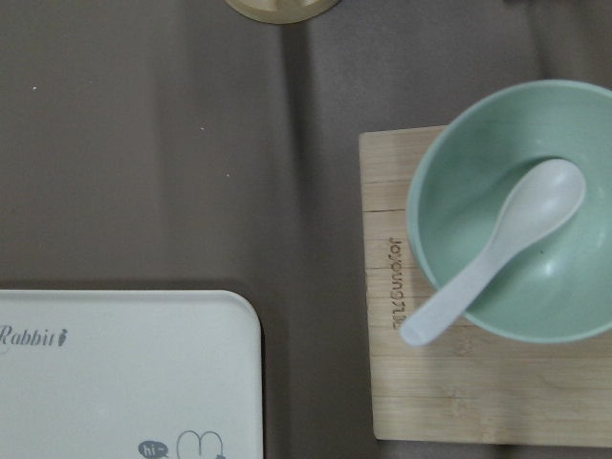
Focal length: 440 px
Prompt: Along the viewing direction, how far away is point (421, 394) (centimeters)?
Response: 33.4 centimeters

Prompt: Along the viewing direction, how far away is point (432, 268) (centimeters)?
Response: 23.8 centimeters

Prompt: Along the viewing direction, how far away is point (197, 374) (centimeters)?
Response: 38.6 centimeters

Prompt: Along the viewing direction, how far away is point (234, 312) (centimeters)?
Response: 38.1 centimeters

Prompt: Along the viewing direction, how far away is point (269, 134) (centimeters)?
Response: 38.3 centimeters

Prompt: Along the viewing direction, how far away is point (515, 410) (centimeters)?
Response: 32.1 centimeters

